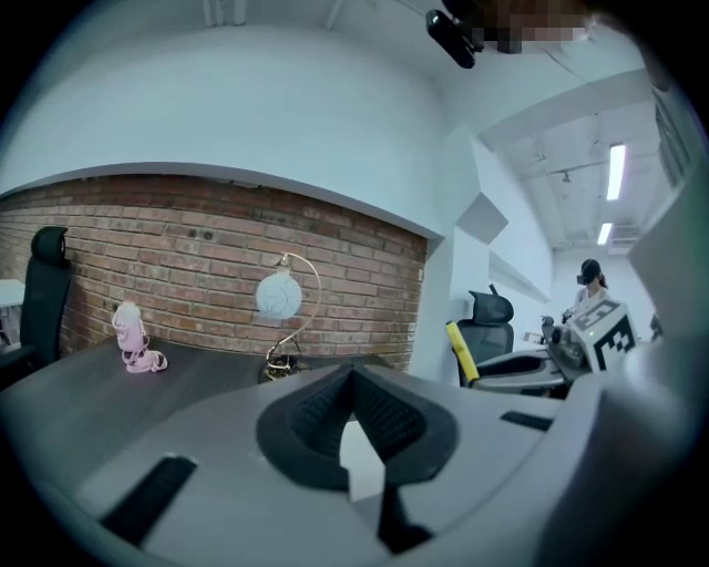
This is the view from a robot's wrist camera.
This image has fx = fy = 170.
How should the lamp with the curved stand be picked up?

Gently, by its stand, not the shade.

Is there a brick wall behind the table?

Yes, there is a brick wall behind the table.

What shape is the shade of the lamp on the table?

The lamp's shade is round, like a ball.

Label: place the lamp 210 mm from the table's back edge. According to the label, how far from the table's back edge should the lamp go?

The label says the lamp should go 210 mm from the back edge.

I want the depth gap: how far behind the surface at (285,298) is the surface at (330,213)?

~11.2in

Which of the surface at (502,323) and the surface at (233,214) is the camera farther from?

the surface at (502,323)

What's the camera depth reading for the spot at (459,352)?

~6.5in

